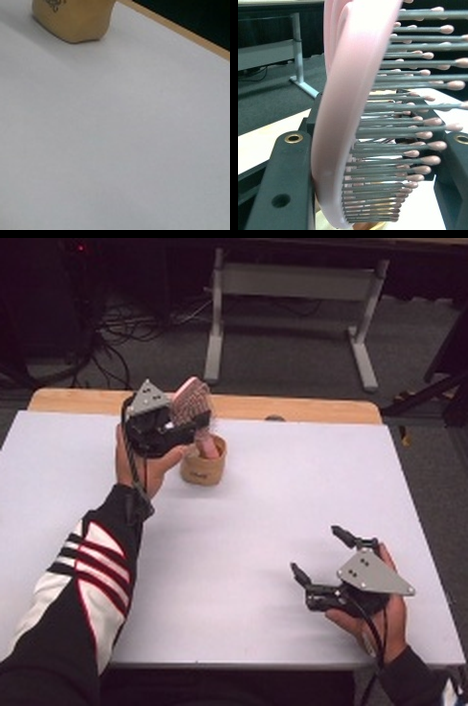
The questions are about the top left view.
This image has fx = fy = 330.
Depth reading at the spot at (18, 41) in millimeters?
295mm
Find the real distance, not the image one, between the spot at (9, 76) and the spot at (200, 226). In millimeters, please.
167mm
how far is the spot at (134, 52) from the spot at (134, 185) in real life
In millimeters, please.
188mm
From this vantage point, how far off is the spot at (134, 52) in millimeters?
356mm
More than 400mm between the camera and the spot at (195, 227)?
no
